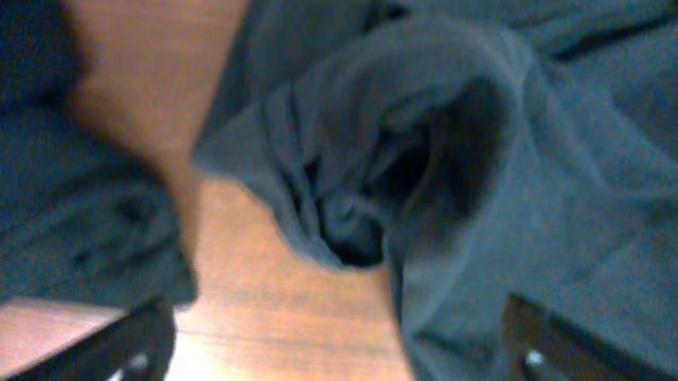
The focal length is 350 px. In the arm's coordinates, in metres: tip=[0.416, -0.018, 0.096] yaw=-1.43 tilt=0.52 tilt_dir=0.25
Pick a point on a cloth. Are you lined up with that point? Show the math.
Cloth: pixel (90, 252)
Going straight down, the gripper lands at: (348, 265)
Offset right in the picture ≈ -0.144 m
Offset up in the picture ≈ 0.004 m
Picture right, in the arm's axes = (cos(yaw), sin(yaw)) = (cos(-1.43), sin(-1.43)) = (0.140, -0.990)
Picture up, in the arm's axes = (-sin(yaw), cos(yaw)) = (0.990, 0.140)
Move = offset right · picture right + offset up · picture up = -0.144 · (0.140, -0.990) + 0.004 · (0.990, 0.140) = (-0.016, 0.143) m
New position = tip + move = (0.416, -0.018) + (-0.016, 0.143) = (0.400, 0.125) m
Length of the move = √((-0.016)² + 0.143²) = 0.144 m
Lined up (within 0.02 m)? 0.144 ≥ 0.02, so no
